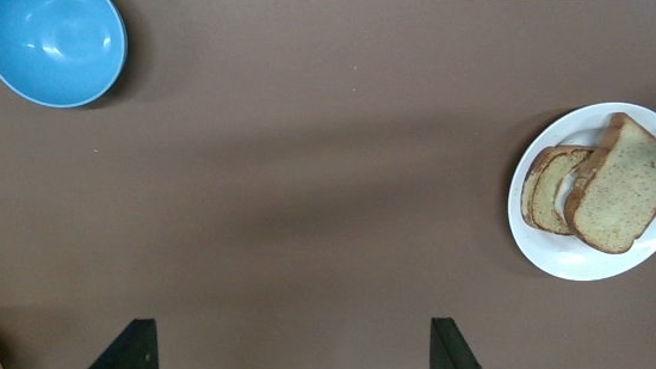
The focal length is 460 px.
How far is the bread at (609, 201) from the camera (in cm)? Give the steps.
Actual size ~ 14.0 cm
Edges: (583, 240), (653, 137)
Size in pixels = sqrt((653 - 583)**2 + (240 - 137)**2) = 125 px
Depth = focal length * actual size / size in pixels = 460 * 14.0 / 125 = 51.5 cm
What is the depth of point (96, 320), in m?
0.576
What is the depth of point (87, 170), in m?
0.530
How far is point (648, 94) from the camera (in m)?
0.551
